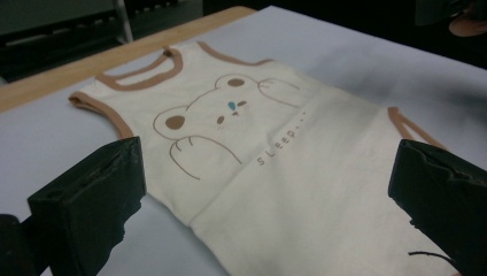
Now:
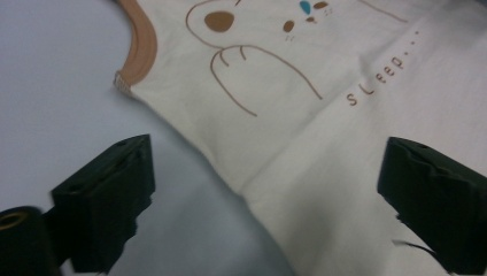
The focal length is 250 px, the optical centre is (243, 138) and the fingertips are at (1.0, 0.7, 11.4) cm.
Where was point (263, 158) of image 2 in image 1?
[203, 203]
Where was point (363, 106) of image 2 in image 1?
[268, 164]
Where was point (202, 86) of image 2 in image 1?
[164, 165]
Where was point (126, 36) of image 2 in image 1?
[114, 138]
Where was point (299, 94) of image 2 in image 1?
[227, 162]
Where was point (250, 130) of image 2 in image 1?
[196, 188]
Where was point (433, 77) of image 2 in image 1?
[313, 140]
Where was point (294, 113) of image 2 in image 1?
[223, 174]
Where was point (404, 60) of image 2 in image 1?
[296, 131]
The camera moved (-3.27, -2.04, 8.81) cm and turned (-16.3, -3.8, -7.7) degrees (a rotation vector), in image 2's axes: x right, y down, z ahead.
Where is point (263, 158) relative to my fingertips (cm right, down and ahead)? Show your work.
In image 1: (203, 203)
Lens distortion: small
Corrected for the turn = (203, 203) rotated by (16.3, 3.8, 7.7) degrees = (217, 126)
Parallax in x = 217 − 263 = -46 px
Pixels from centre = 217 − 243 = -26 px
Depth = (focal length × move right − pixels from centre × move ahead) ÷ parallax = (250 × (-3.27) − (-26) × 8.81) ÷ (-46) = (-817.5 − (-229.06)) ÷ (-46) = -588.44 ÷ (-46) = 12.8 cm
Right of the camera = (x − centre x) × depth ÷ focal length = (263 − 243) × 12.8 ÷ 250 = 1.0 cm
Down from the camera = (y − centre y) × depth ÷ focal length = (158 − 138) × 12.8 ÷ 250 = 1.0 cm
Offset = (right, down, depth) − fingertips = (1.0, 1.0, 12.8) − (1.0, 0.7, 11.4) = (0.0, 0.3, 1.4) cm
If I closed now, would that point be between the fingertips? maybe
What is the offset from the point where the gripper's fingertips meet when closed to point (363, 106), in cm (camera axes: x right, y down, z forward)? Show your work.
In image 1: (268, 164)
Lens distortion: small
Corrected for the turn = (268, 164) rotated by (16.3, 3.8, 7.7) degrees = (286, 97)
Parallax in x = 286 − 363 = -77 px
Pixels from centre = 286 − 243 = 43 px
Depth = (focal length × move right − pixels from centre × move ahead) ÷ parallax = (250 × (-3.27) − 43 × 8.81) ÷ (-77) = (-817.5 − 378.83) ÷ (-77) = -1196.33 ÷ (-77) = 15.5 cm
Right of the camera = (x − centre x) × depth ÷ focal length = (363 − 243) × 15.5 ÷ 250 = 7.4 cm
Down from the camera = (y − centre y) × depth ÷ focal length = (106 − 138) × 15.5 ÷ 250 = -2.0 cm
Offset = (right, down, depth) − fingertips = (7.4, -2.0, 15.5) − (1.0, 0.7, 11.4) = (6.4, -2.7, 4.1) cm
If I closed now, would that point be between the fingertips? no
